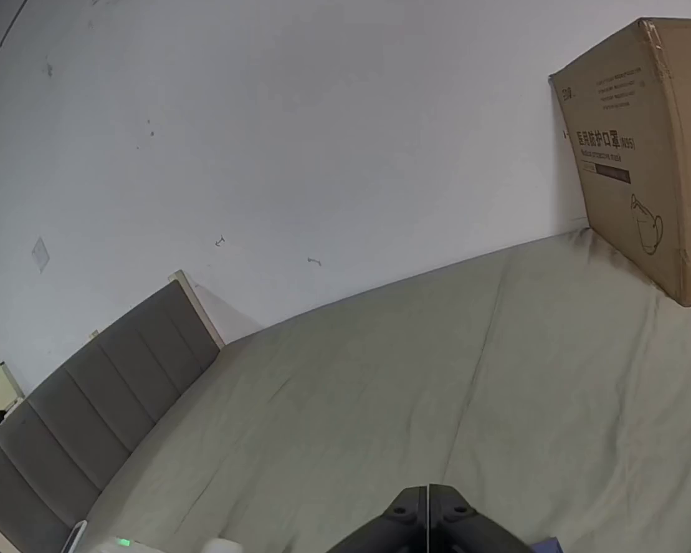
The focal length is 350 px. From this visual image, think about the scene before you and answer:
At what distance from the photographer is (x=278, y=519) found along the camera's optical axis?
429mm

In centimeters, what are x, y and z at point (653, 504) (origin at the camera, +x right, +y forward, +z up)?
(29.2, 19.6, -21.3)

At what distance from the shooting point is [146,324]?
1203 mm

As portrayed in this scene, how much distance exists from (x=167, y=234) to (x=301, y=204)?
0.65 metres

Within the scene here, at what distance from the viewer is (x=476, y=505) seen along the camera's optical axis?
12.31 inches

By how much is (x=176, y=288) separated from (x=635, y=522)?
1.57 metres

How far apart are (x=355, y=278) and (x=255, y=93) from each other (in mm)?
751

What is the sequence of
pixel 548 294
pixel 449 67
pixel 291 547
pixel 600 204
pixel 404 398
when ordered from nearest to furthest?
1. pixel 291 547
2. pixel 404 398
3. pixel 548 294
4. pixel 600 204
5. pixel 449 67

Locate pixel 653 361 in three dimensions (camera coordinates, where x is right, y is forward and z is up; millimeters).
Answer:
(433, 356, -104)

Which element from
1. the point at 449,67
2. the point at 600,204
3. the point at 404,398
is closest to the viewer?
the point at 404,398

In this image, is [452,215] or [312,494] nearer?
[312,494]

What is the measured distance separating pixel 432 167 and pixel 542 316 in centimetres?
63.0

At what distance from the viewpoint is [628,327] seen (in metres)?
0.45

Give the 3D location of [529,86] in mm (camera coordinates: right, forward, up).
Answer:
(509, 884, 604)

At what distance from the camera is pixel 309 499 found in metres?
0.44

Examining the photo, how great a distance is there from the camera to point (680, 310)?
415 mm

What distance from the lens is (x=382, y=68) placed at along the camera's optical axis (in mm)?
996

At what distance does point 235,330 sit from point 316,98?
0.97m

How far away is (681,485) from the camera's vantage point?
0.630 ft

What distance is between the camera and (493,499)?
310mm

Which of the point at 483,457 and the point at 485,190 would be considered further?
the point at 485,190

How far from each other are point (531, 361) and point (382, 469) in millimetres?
292

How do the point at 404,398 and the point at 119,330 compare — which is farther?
the point at 119,330
